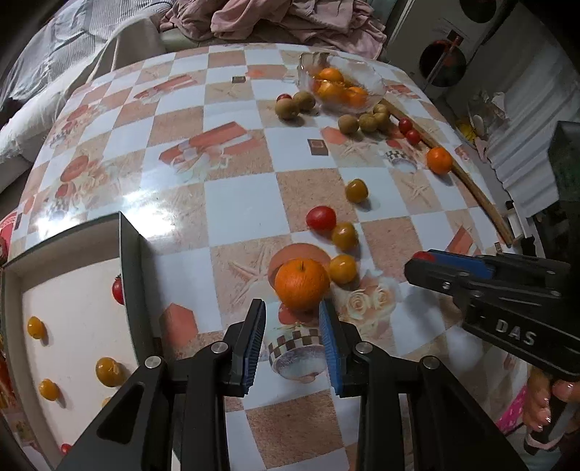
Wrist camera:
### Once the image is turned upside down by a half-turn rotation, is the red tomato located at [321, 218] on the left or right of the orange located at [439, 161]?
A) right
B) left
A

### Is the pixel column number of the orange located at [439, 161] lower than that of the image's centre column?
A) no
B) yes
A

